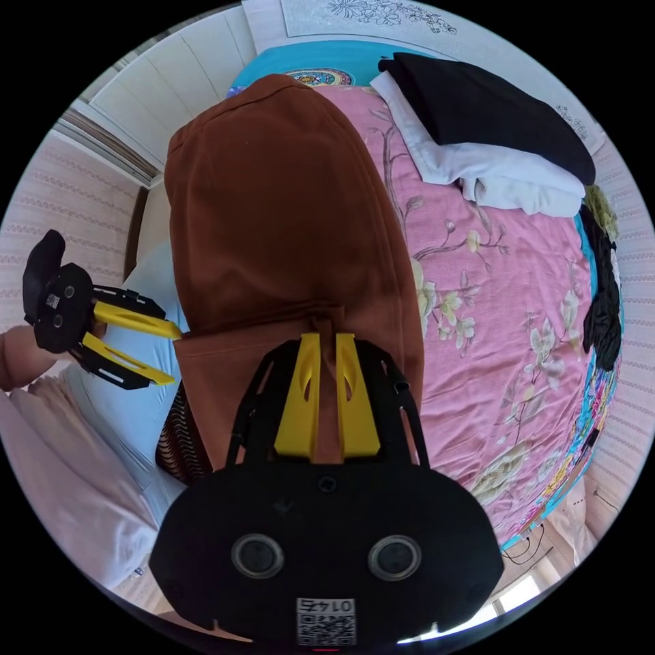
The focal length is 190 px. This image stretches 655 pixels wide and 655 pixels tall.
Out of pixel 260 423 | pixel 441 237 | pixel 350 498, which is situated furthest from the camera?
pixel 441 237

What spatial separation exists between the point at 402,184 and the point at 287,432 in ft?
0.786

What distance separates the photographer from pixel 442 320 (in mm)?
174

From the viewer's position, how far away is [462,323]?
0.575 feet

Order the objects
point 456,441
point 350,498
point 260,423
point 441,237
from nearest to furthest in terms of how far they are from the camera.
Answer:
point 350,498
point 260,423
point 441,237
point 456,441

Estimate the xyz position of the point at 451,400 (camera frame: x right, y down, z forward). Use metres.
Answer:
(0.143, 0.078, 0.188)

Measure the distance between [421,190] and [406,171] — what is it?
0.094 feet

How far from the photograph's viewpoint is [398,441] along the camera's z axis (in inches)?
2.31

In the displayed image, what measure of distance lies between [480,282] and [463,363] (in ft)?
0.307

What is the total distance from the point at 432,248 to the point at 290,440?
0.202 metres

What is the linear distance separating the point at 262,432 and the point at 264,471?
0.017 meters

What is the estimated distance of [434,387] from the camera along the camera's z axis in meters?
0.184

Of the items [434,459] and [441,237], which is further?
[434,459]

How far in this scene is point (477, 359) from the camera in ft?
0.601

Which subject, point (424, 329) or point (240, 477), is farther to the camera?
point (424, 329)

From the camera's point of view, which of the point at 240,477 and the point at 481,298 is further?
the point at 481,298

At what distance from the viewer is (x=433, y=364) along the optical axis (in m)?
0.180

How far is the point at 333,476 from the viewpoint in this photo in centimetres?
4.5

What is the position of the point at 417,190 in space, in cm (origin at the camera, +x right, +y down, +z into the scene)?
(9.6, -15.7, 16.0)

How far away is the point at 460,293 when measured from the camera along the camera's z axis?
17.0 centimetres

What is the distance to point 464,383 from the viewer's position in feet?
0.612

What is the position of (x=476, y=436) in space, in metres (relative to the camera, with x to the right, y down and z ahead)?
(0.207, 0.144, 0.196)
